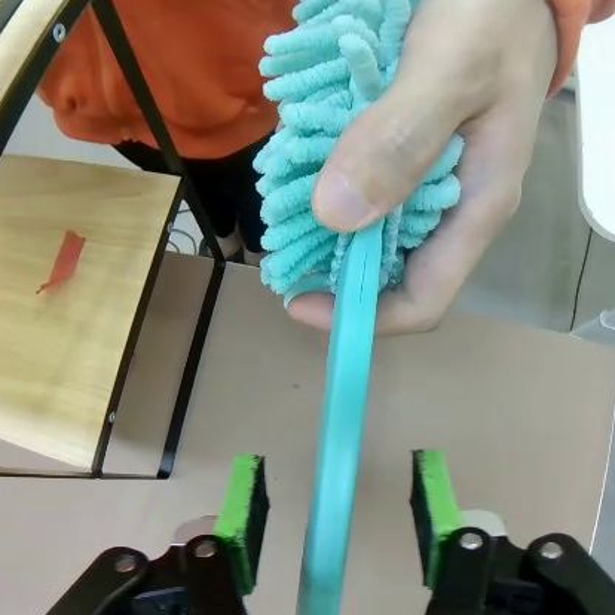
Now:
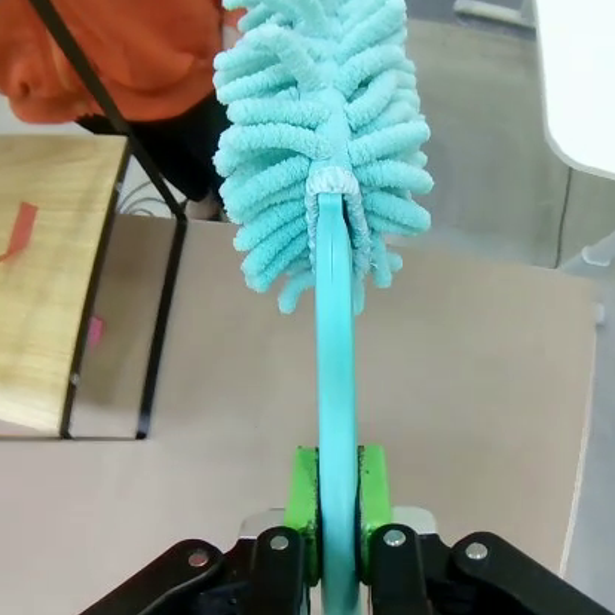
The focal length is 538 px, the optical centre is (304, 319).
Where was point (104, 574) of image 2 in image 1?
hidden
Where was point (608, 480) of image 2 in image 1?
[608, 542]
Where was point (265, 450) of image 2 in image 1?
[287, 499]
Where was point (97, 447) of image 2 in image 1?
[120, 485]
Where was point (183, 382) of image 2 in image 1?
[210, 425]
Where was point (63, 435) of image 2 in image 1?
[95, 474]
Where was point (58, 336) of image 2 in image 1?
[98, 373]
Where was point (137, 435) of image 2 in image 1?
[159, 475]
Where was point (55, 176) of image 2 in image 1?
[104, 209]
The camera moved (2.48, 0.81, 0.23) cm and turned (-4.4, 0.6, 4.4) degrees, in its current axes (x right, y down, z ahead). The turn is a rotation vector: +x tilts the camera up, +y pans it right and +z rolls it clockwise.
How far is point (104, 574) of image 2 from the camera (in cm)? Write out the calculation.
In image 1: hidden, so can't triangulate
Depth by eye ≈ 43.2 cm
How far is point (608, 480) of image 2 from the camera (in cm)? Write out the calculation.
In image 1: (608, 542)
Lens distortion: too large to triangulate
Depth by eye ≈ 123.6 cm
